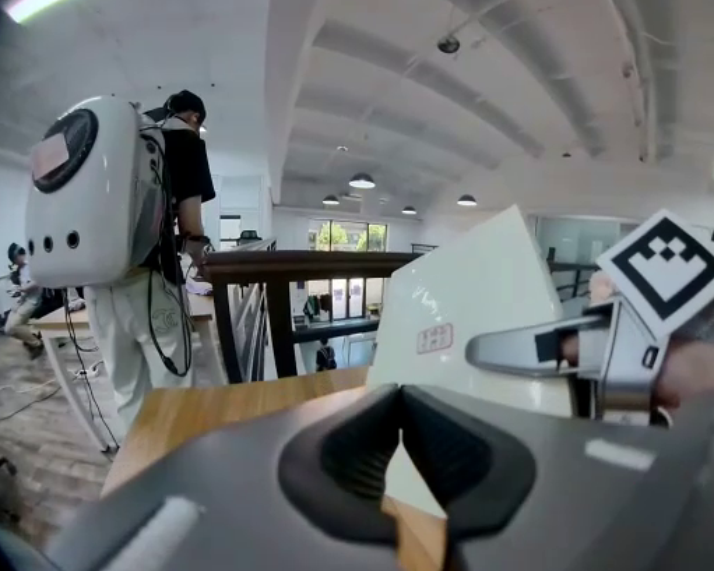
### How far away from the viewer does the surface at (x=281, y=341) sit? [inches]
Approximately 23.1 in.

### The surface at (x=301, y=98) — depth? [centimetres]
I'd estimate 303.2 cm.

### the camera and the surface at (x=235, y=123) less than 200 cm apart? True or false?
False

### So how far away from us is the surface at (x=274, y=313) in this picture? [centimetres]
Its depth is about 56.2 cm.

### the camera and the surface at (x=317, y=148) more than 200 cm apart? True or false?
True

